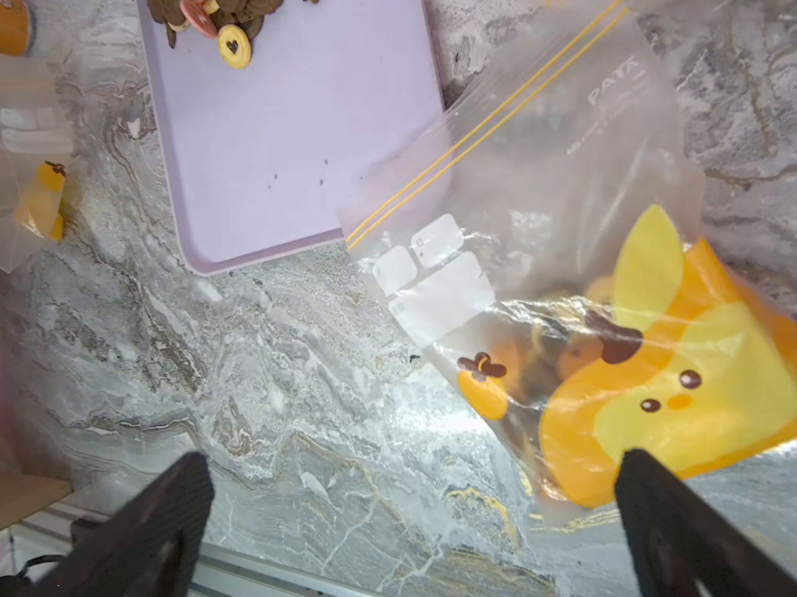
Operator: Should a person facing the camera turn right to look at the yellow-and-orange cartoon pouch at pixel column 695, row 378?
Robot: No
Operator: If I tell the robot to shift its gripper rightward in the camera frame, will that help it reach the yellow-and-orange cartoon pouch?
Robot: Yes
